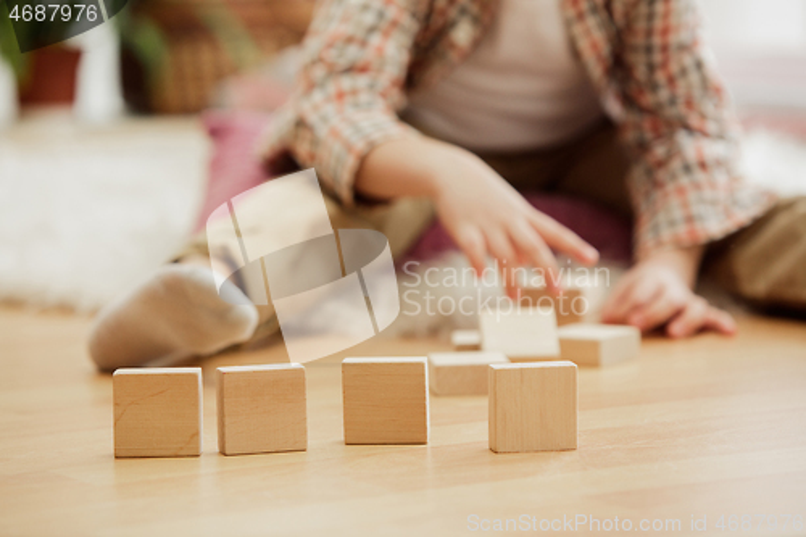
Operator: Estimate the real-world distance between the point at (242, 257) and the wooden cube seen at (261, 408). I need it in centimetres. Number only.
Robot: 20.0
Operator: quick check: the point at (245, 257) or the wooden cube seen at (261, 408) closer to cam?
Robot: wooden cube seen at (261, 408)
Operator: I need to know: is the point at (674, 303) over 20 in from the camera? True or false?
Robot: true
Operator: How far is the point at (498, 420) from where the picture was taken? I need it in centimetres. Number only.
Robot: 59.9
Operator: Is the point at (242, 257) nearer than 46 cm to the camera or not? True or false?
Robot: false
